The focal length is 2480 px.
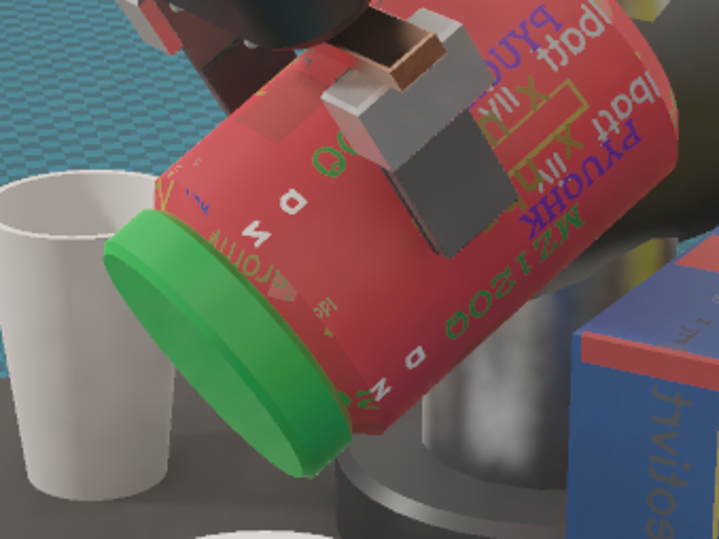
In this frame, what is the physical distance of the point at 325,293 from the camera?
51.7 cm

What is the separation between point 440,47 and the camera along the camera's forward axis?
1.571 ft

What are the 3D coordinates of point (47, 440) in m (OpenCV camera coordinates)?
(-0.111, 0.061, 0.878)

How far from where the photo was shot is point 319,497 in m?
0.887

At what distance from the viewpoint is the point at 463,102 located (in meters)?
0.494

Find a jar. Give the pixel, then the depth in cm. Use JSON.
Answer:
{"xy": [331, 245], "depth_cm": 51.9}

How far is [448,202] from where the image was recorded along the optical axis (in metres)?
0.513

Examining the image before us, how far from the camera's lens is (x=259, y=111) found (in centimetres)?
54.0

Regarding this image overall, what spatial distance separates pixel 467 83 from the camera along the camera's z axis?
49.3 cm

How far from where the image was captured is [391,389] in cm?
53.3

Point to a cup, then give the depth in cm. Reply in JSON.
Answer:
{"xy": [77, 336], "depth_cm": 85.4}
